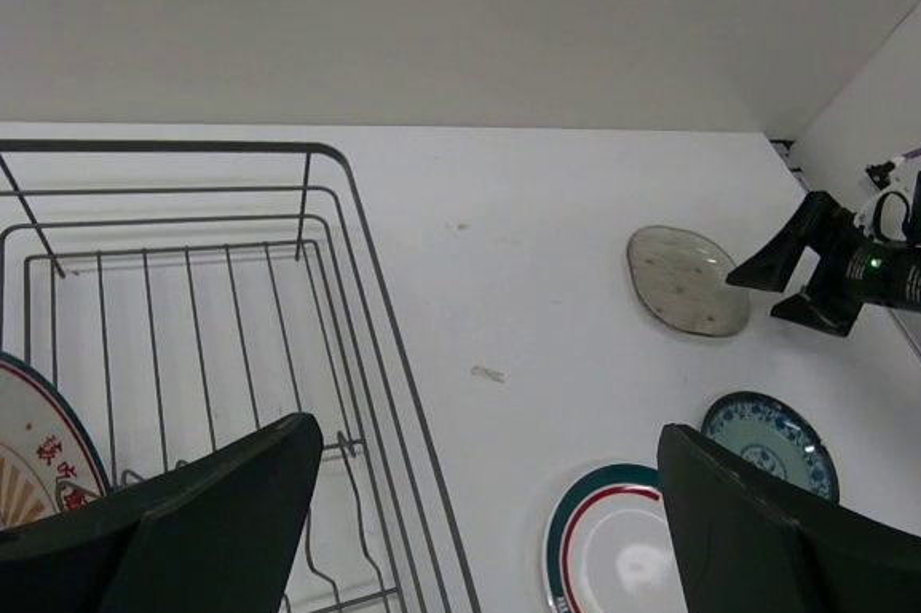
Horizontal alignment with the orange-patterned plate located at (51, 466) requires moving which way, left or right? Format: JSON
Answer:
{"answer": "left"}
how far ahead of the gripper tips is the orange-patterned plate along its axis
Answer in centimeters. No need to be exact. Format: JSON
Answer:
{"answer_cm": 9}
